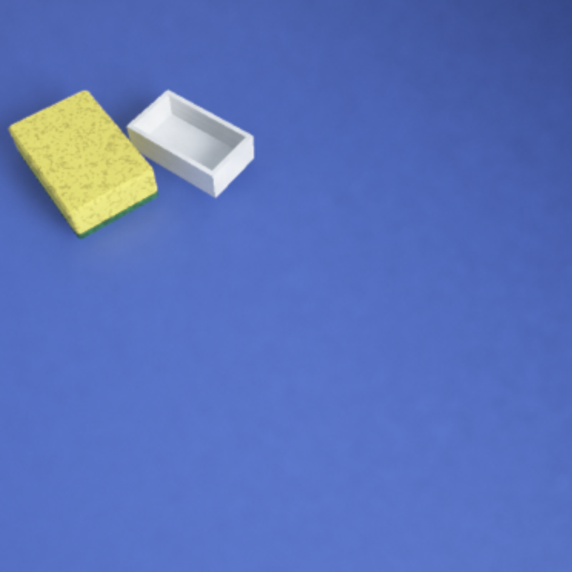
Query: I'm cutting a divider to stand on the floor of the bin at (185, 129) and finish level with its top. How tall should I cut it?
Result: roughly 2.2 centimeters
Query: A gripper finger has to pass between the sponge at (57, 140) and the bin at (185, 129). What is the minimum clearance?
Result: roughly 0.7 centimeters
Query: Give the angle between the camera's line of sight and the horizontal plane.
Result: roughly 60 degrees
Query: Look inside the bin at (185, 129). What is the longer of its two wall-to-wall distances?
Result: roughly 7.8 centimeters
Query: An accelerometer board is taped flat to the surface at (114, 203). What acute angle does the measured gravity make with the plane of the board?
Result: roughly 0 degrees
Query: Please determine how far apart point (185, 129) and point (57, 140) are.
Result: roughly 10.1 centimeters
